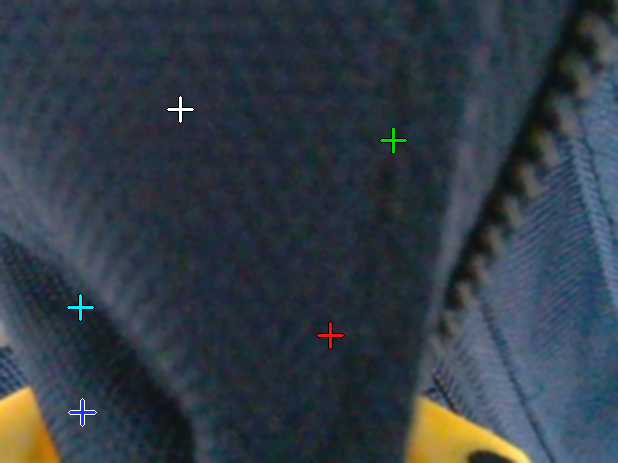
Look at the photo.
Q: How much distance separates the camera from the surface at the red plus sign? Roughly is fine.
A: 5 cm
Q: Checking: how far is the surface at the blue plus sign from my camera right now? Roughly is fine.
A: 5 cm
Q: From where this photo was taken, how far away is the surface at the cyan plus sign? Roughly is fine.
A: 6 cm
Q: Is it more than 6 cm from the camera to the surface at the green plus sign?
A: no
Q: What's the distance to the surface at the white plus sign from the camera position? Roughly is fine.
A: 5 cm
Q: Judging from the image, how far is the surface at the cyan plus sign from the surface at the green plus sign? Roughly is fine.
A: 3 cm
